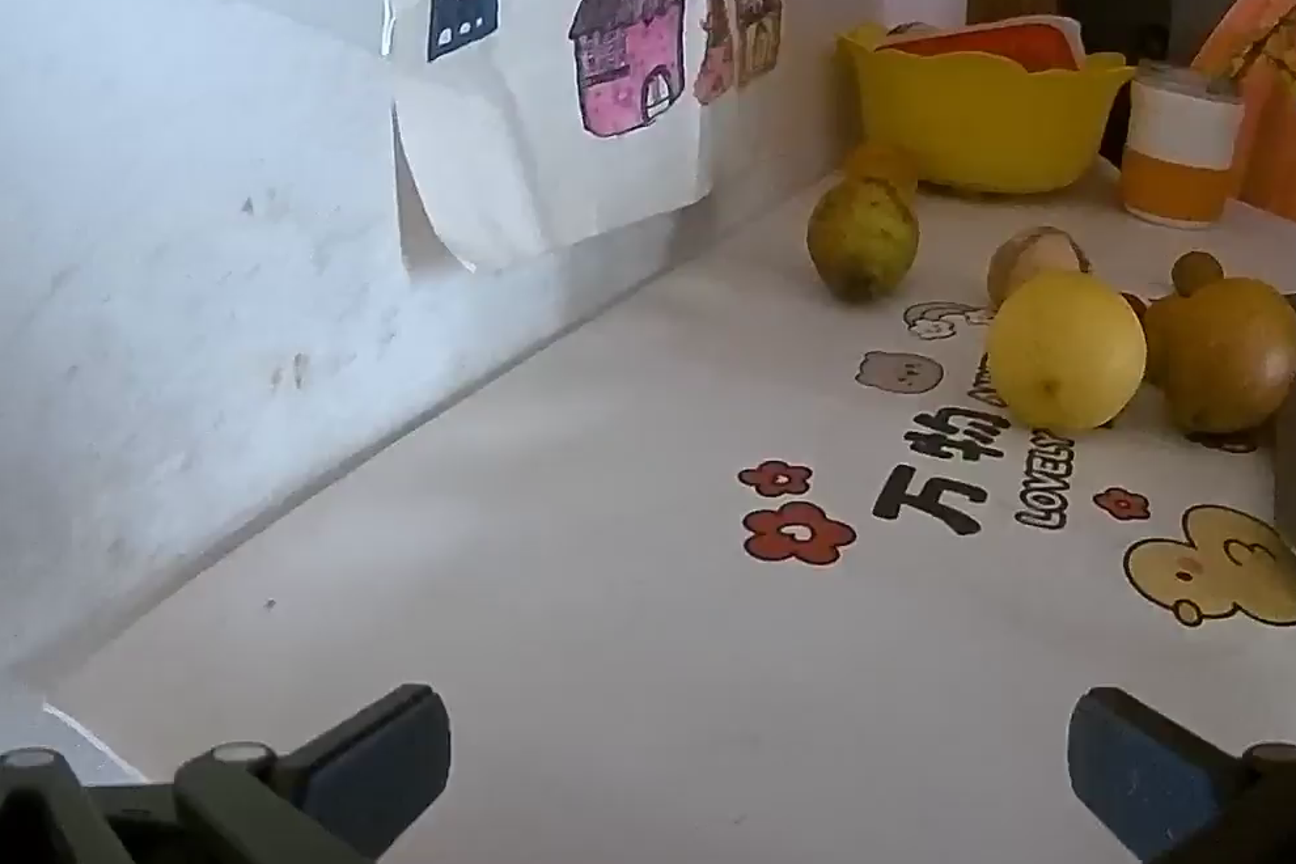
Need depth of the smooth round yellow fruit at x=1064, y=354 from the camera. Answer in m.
That's 0.311 meters.
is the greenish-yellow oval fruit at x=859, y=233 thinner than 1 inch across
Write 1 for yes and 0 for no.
0
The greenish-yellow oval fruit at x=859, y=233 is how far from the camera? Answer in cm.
About 42.1 centimeters from the camera.
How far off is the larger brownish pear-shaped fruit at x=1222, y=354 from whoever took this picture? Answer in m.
I'd estimate 0.317 meters.
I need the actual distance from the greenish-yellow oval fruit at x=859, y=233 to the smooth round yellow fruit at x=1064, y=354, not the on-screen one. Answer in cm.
approx 14.0 centimeters
